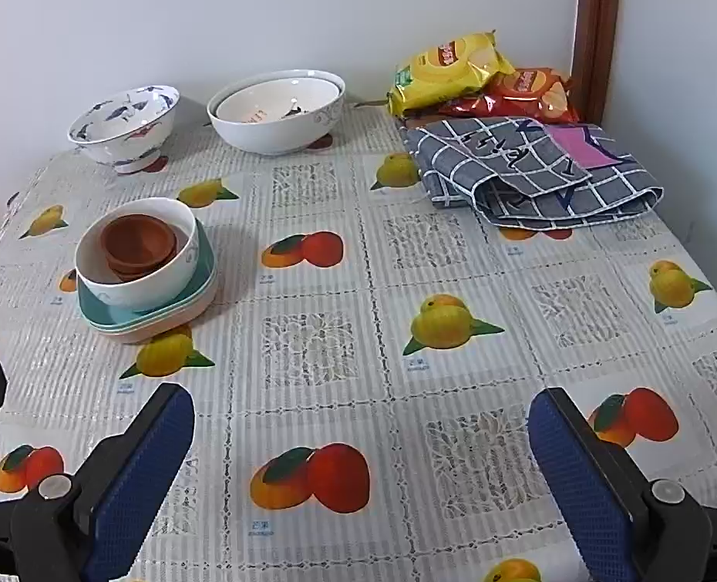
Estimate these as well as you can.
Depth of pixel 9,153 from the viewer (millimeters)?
About 701 mm
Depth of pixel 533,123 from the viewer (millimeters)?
About 545 mm
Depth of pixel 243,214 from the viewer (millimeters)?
About 533 mm
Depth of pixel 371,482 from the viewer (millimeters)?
About 310 mm
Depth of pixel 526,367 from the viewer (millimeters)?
About 365 mm
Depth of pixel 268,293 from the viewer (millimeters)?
About 444 mm
